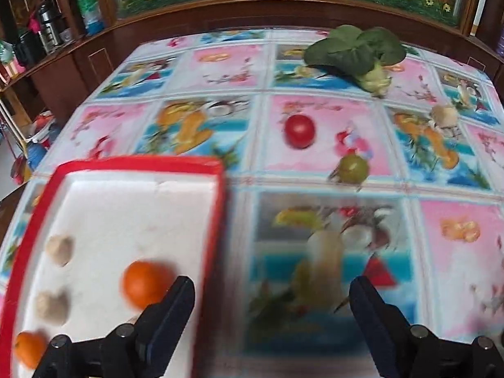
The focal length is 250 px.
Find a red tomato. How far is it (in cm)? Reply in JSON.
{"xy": [298, 127], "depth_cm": 21.4}
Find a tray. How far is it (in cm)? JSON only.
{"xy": [125, 210], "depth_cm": 19.6}
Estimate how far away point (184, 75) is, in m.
0.32
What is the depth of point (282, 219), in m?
0.19
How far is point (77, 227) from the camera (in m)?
0.19
